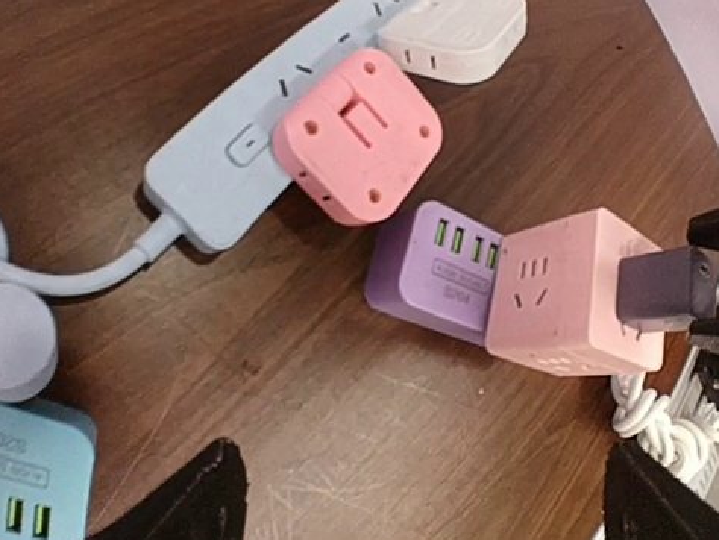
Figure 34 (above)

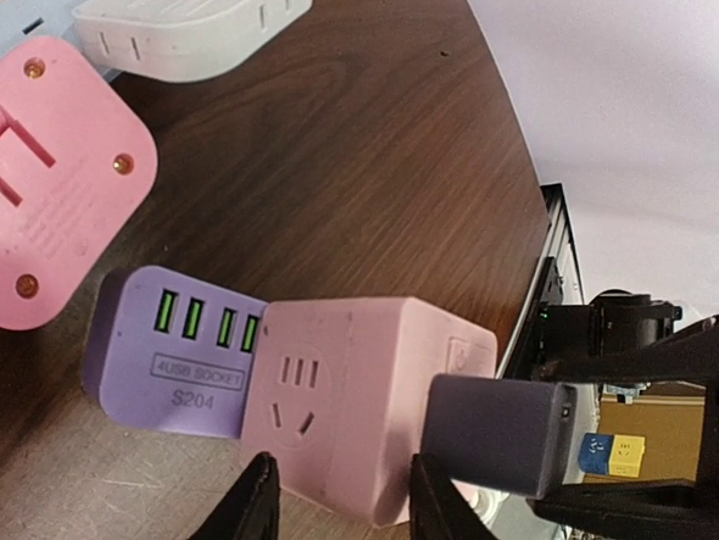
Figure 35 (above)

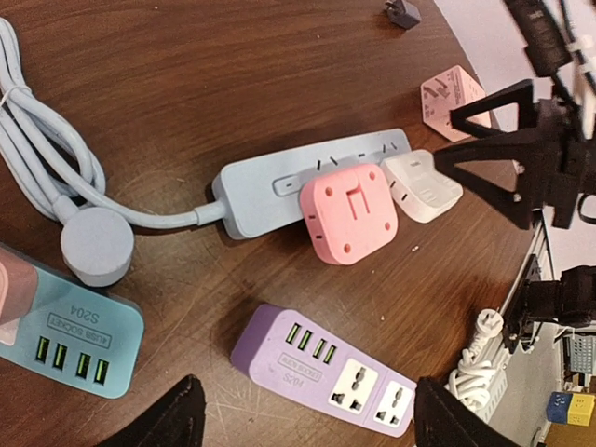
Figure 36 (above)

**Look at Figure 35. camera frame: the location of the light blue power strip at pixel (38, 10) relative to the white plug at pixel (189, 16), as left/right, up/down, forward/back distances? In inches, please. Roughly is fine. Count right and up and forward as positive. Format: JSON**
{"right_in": -2, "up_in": 1, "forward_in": 0}

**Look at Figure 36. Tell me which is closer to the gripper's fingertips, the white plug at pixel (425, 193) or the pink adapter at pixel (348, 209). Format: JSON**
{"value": "pink adapter"}

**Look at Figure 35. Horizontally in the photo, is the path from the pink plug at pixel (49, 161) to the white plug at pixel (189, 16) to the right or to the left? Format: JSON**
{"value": "right"}

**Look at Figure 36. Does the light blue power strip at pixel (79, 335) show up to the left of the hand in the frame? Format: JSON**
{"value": true}

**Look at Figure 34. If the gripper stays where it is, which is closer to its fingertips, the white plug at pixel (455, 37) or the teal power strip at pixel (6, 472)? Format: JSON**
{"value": "teal power strip"}

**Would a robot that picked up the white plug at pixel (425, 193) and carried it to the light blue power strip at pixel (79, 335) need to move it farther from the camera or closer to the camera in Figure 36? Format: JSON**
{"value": "closer"}

